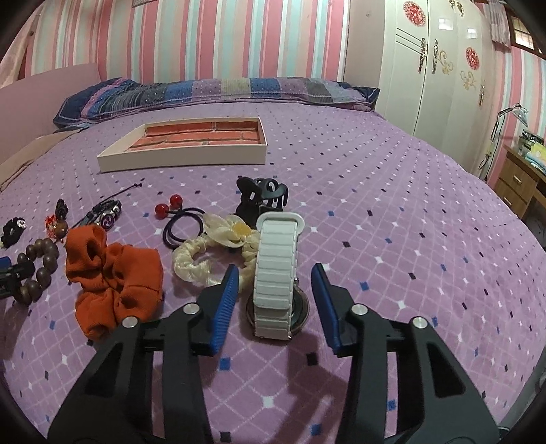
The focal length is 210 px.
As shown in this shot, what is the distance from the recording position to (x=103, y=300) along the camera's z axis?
0.086m

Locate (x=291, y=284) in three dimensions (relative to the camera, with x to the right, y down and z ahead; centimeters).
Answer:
(1.0, 3.5, 10.7)

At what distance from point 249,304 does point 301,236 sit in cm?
8.9

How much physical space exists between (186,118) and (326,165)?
1.939 ft

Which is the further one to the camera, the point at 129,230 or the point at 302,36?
the point at 302,36

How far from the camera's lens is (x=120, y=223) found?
0.638ft

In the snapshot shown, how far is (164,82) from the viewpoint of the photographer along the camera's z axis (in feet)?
4.457

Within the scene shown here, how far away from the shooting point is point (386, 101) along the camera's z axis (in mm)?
1103

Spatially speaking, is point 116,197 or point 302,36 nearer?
point 116,197

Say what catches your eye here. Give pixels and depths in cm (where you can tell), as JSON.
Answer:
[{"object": "white link-band watch", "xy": [276, 259]}, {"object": "wardrobe", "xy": [436, 68]}, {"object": "orange scrunchie", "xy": [112, 270], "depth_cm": 11.9}, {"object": "shallow white tray", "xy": [180, 158], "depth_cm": 32.2}]

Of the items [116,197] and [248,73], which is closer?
[116,197]

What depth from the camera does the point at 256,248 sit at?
0.163 m

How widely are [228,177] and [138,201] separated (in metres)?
0.134

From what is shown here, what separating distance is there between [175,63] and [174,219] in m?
1.822

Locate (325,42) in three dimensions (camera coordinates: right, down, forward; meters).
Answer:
(0.447, -1.493, 1.294)

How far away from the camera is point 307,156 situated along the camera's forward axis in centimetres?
38.9

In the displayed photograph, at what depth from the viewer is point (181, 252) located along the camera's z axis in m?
0.143

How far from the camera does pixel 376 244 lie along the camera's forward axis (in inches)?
7.60
